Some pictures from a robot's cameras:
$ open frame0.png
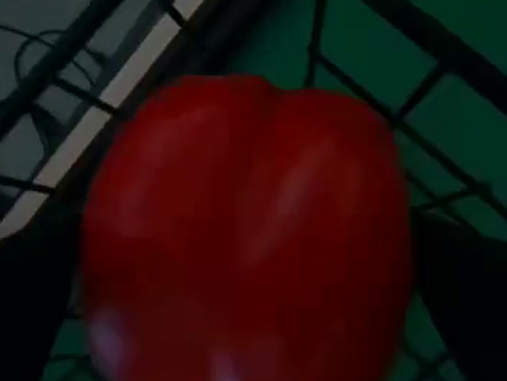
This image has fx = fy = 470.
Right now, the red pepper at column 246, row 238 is 0.9 inches from the gripper tips.
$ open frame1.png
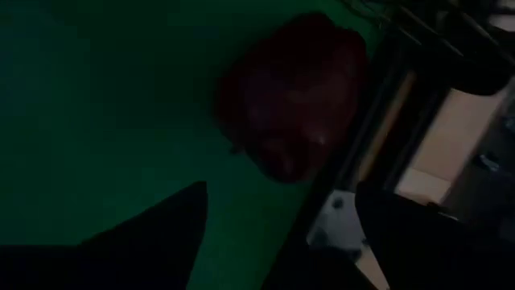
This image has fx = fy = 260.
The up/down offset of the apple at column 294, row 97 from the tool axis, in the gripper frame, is 1.3 inches up.
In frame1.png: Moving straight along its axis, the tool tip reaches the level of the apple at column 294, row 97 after 1.4 inches.
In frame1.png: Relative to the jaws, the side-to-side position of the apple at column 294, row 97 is 0.3 inches to the right.
